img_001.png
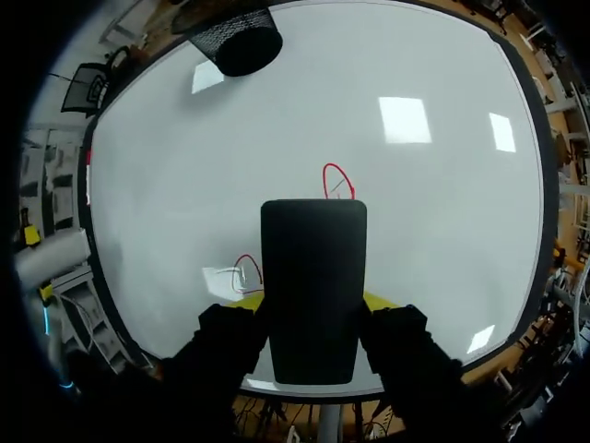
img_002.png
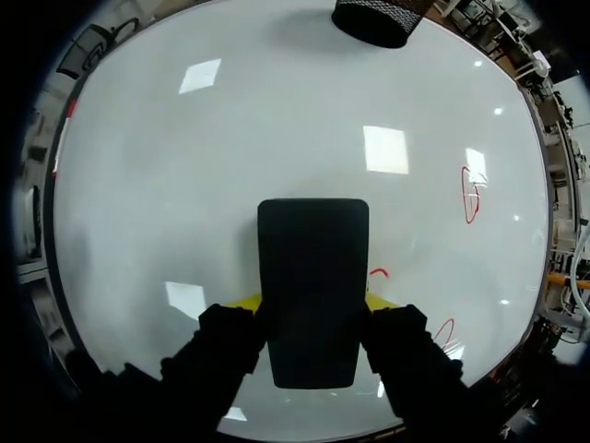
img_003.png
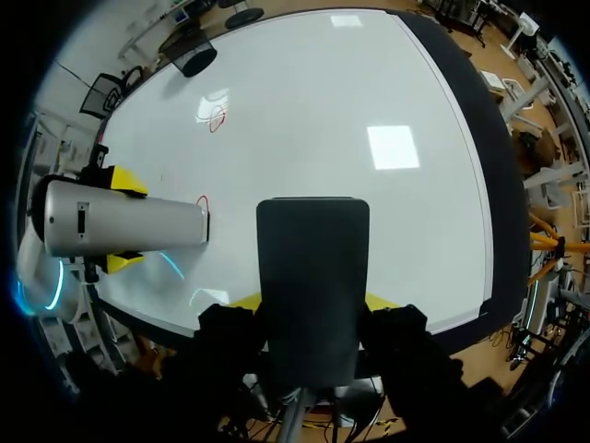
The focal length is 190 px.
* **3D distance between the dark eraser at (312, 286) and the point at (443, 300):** 191 mm.
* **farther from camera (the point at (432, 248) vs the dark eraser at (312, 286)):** The point at (432, 248).
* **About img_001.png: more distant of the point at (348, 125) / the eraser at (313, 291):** The point at (348, 125).
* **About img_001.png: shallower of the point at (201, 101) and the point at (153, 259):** The point at (201, 101).
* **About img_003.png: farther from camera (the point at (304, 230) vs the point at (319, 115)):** The point at (319, 115).
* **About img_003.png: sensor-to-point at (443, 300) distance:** 171 mm.
